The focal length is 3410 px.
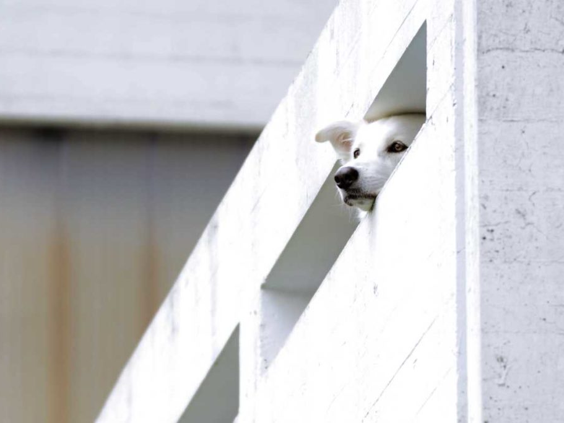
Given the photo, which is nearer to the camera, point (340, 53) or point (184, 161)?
point (340, 53)

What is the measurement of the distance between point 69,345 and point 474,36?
25.5 meters

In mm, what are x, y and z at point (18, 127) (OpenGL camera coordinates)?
(-2868, 918, -37162)

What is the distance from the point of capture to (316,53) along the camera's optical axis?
57.8 feet

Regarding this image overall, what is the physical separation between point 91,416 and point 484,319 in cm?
2574

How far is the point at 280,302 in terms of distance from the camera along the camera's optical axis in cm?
1911

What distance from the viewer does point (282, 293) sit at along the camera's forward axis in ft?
63.1

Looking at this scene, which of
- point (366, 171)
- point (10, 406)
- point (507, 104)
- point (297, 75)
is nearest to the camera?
point (507, 104)

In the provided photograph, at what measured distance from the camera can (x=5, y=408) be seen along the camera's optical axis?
36.9 meters

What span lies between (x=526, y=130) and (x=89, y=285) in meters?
26.3

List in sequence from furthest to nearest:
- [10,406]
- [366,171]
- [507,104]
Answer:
[10,406] → [366,171] → [507,104]

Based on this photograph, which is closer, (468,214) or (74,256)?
(468,214)

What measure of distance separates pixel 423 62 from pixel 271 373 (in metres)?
3.79

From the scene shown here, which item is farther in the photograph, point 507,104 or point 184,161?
point 184,161

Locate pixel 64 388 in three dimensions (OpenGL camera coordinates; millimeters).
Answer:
(-2365, -1920, -37099)

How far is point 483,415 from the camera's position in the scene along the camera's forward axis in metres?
11.3

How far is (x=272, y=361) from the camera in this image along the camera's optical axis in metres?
18.2

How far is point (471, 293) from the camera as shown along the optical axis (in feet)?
38.4

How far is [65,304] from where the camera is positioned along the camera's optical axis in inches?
1483

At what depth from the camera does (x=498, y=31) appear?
12.0m

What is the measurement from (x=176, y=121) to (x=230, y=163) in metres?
1.33

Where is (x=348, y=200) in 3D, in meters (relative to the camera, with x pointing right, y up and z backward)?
(0.29, 0.05, -15.07)

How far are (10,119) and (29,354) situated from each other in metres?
2.59
